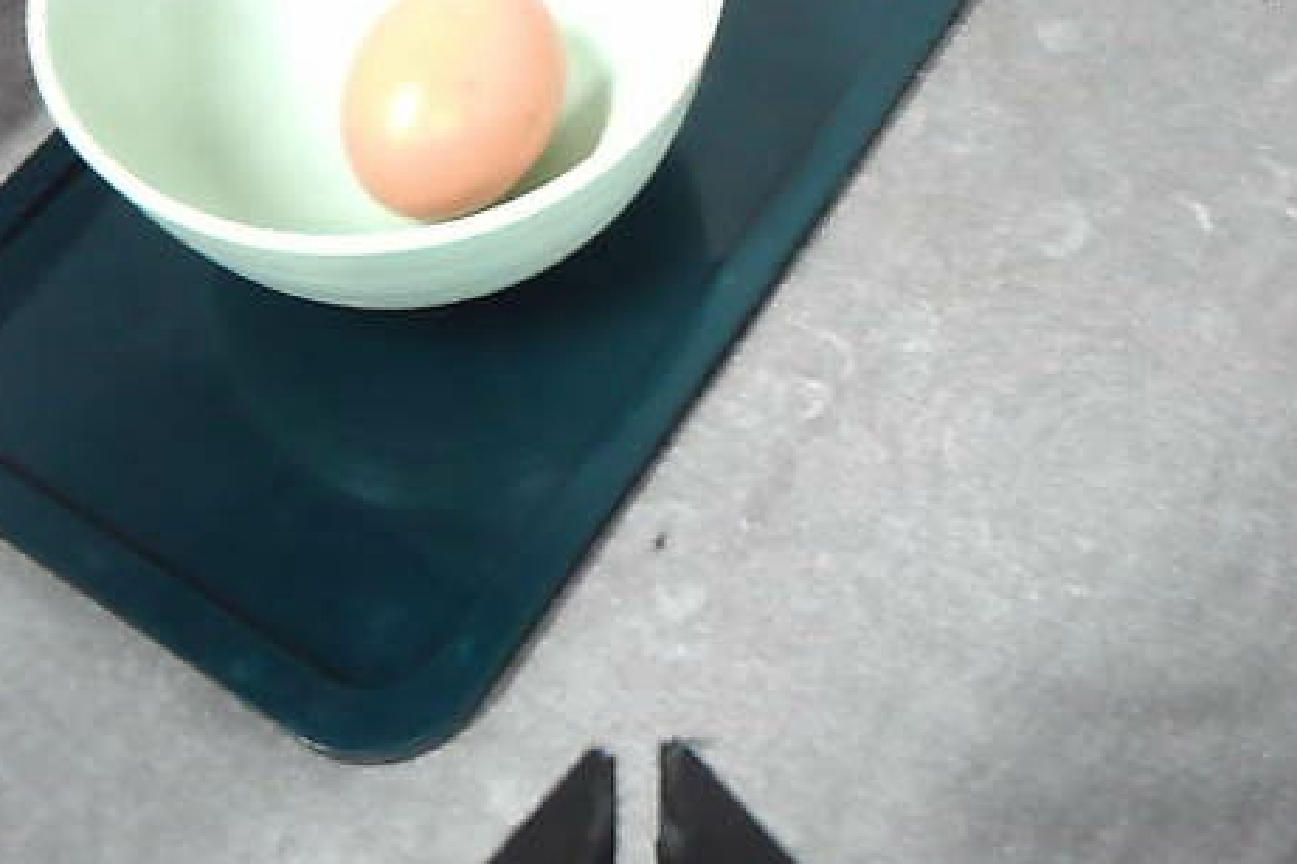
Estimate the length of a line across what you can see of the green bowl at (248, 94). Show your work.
Physical span ≈ 12.6 cm
Opposite edges: (32, 60), (707, 60)
Apparent span = 707 − 32 = 675 px
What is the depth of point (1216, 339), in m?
0.277
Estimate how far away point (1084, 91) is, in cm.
30.5
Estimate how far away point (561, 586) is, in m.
0.256
